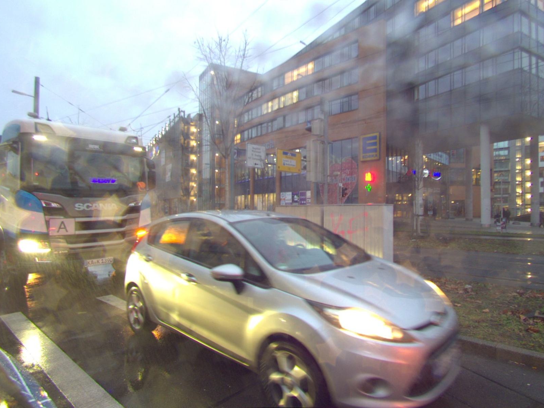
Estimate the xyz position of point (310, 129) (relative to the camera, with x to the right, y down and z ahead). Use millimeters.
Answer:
(1069, -2022, 9372)

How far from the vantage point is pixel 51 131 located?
20.7 ft

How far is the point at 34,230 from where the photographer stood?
5981 mm

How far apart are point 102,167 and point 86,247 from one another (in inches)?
75.9

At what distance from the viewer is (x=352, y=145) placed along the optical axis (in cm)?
4163

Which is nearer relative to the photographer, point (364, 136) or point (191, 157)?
point (364, 136)

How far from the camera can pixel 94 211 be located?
657 cm

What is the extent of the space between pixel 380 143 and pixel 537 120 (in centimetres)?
1463

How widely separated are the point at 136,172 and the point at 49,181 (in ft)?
5.64

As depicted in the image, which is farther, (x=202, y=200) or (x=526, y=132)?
(x=202, y=200)

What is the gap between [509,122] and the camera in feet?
103

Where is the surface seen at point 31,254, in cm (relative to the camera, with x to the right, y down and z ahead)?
(-408, 83, 594)

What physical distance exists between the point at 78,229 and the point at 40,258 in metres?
0.74

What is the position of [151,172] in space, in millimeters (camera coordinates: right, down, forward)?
(-2690, -675, 7695)

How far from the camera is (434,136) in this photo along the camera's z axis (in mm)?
37944

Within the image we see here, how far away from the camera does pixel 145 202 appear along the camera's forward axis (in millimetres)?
7353

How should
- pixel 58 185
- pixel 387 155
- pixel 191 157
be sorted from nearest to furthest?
pixel 58 185, pixel 387 155, pixel 191 157

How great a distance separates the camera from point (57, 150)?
772cm

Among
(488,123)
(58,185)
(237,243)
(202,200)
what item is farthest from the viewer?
(202,200)

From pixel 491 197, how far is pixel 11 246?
117 feet

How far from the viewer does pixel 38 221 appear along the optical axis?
598 cm

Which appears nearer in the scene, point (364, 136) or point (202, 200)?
point (364, 136)

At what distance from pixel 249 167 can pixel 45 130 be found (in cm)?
2407
